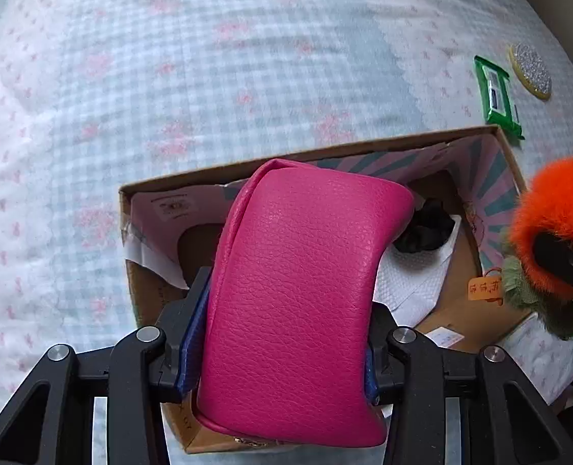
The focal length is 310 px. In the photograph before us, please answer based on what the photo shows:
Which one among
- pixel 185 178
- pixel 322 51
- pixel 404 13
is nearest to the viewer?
pixel 185 178

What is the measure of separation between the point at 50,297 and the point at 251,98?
11.70 inches

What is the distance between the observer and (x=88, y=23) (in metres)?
0.29

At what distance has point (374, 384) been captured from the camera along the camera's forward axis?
0.235 ft

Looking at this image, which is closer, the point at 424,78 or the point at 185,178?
the point at 185,178

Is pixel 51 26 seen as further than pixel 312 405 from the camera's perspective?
Yes

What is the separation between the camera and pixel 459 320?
24.0 cm

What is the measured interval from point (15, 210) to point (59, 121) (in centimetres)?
11.5

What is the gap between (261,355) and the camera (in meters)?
0.08

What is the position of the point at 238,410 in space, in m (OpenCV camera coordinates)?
(-0.013, 0.052, 0.079)

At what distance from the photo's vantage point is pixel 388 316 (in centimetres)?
9.4

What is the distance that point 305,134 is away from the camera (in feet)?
1.01

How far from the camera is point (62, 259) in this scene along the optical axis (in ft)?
0.83

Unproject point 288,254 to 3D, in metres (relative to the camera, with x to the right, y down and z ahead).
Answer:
(0.001, 0.007, 0.094)

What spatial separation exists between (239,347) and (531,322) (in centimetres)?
40.7

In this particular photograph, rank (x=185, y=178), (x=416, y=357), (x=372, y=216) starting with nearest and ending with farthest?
1. (x=416, y=357)
2. (x=372, y=216)
3. (x=185, y=178)

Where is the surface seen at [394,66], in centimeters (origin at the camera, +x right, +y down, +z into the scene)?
(14.0, -20.5, 34.0)

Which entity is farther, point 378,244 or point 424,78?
point 424,78

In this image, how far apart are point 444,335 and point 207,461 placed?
0.808 ft

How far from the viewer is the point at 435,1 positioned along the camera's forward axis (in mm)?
372

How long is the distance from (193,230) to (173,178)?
0.292ft

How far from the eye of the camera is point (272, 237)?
0.322 feet

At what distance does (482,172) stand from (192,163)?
0.29m
